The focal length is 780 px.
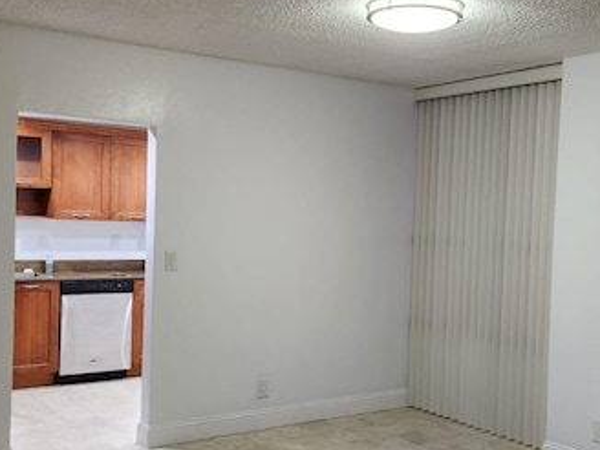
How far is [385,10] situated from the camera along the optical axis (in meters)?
3.45

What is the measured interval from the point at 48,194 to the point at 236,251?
2523 mm

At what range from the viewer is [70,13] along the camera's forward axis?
155 inches

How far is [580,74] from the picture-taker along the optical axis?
447 centimetres

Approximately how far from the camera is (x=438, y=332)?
571cm

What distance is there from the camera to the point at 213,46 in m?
4.60

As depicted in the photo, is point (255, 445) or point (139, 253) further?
point (139, 253)

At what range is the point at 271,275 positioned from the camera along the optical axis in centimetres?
523

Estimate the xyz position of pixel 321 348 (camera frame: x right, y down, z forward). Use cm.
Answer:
(15, 87, 548)

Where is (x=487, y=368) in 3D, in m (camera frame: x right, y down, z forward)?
(1.29, 0.99, 5.30)

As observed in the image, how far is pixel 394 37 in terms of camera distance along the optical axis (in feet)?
13.7

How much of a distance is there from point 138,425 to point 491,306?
2455 mm

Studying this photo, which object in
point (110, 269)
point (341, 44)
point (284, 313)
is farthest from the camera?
point (110, 269)

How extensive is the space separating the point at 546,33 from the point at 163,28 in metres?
1.99

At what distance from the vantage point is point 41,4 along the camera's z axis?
12.4 feet

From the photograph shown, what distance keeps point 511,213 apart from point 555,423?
1.38m

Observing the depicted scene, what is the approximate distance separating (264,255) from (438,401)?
175 cm

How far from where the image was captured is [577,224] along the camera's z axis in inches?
176

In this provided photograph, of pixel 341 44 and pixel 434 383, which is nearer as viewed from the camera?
pixel 341 44

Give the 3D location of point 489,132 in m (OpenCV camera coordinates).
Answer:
(1.29, -0.63, 5.29)

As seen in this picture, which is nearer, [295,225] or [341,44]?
[341,44]

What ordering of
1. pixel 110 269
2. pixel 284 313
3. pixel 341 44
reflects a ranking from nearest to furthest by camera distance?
pixel 341 44, pixel 284 313, pixel 110 269

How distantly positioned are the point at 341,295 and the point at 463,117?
153 centimetres
